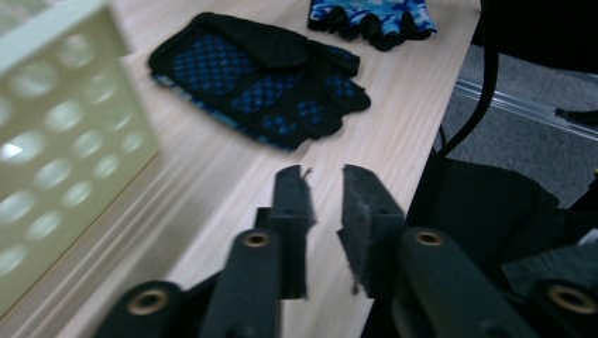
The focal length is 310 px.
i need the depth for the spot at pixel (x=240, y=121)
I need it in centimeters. 16.4cm
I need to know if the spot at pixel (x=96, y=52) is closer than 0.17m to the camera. Yes
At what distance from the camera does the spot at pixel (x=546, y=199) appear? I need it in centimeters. 29.1cm
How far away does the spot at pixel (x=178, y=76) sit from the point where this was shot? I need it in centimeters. 17.7cm
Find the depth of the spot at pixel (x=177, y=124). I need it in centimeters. 17.0cm
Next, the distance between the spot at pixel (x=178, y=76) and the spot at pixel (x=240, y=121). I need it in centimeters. 5.0cm
